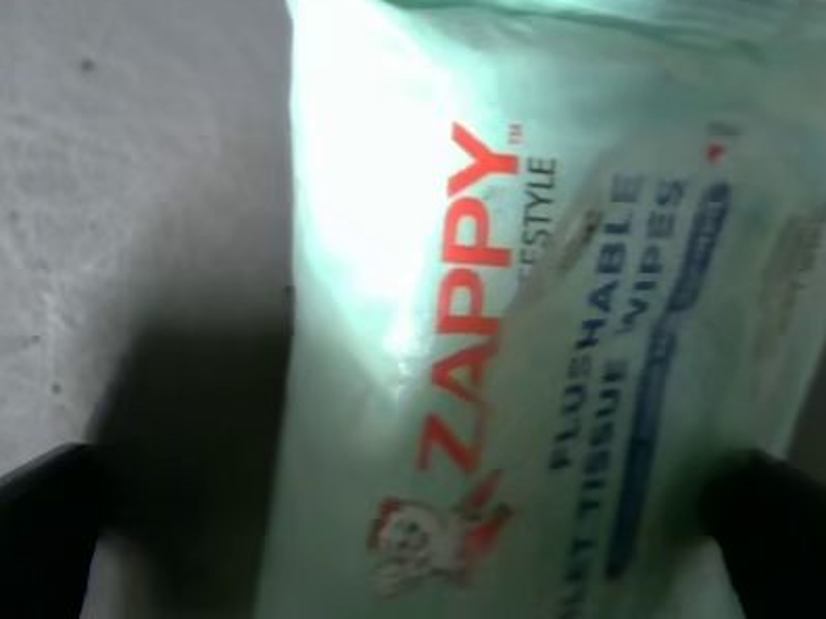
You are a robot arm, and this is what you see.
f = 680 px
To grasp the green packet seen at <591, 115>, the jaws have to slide right.
